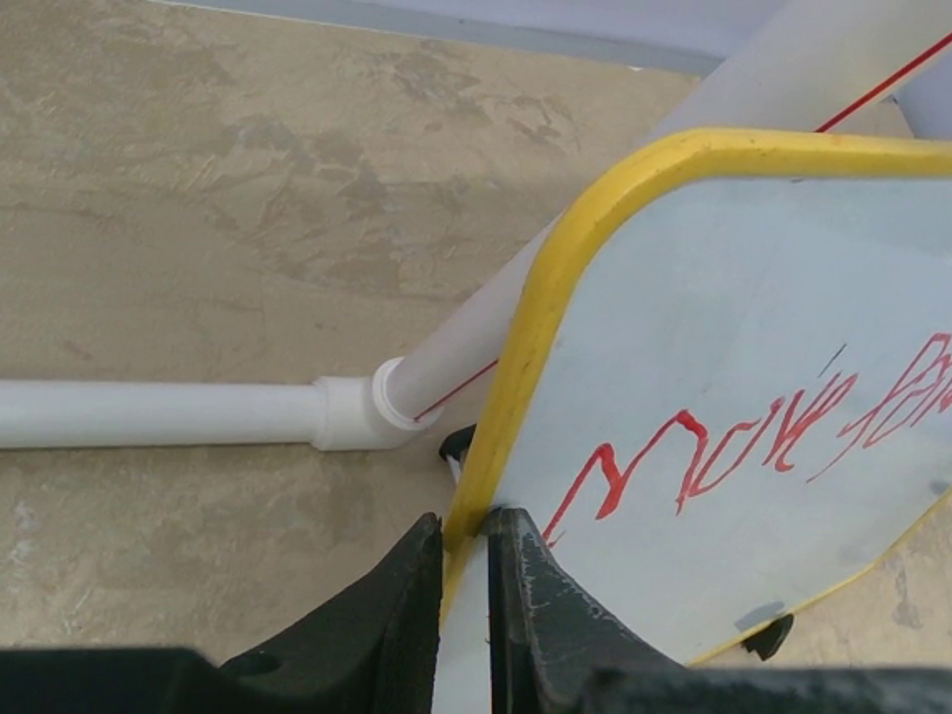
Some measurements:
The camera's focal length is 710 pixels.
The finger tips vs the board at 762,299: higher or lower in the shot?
lower
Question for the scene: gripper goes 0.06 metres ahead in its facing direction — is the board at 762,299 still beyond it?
no
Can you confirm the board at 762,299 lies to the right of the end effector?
yes
